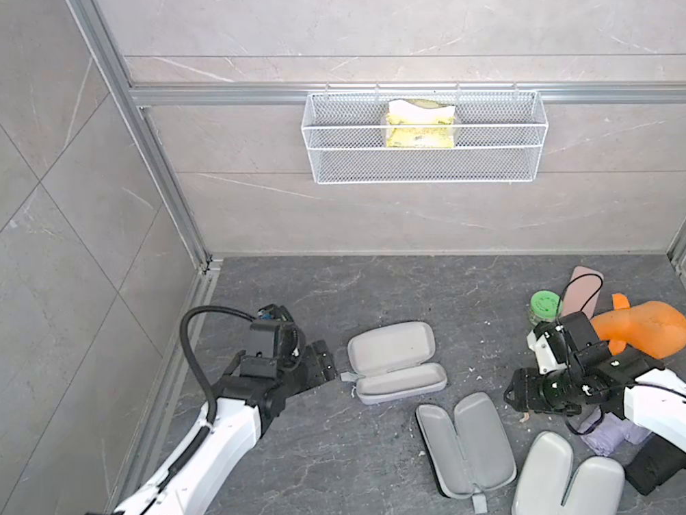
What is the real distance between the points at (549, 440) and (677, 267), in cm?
65.9
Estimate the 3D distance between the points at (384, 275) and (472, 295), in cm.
21.7
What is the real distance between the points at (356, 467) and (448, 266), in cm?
53.2
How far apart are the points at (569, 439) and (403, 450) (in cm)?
30.9
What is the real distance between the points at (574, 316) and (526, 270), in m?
0.533
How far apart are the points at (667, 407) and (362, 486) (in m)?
0.540
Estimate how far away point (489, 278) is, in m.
1.196
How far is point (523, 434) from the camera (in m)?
0.940
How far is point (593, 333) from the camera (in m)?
0.680
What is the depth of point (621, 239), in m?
1.239
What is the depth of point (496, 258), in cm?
123.4
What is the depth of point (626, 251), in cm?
127.1
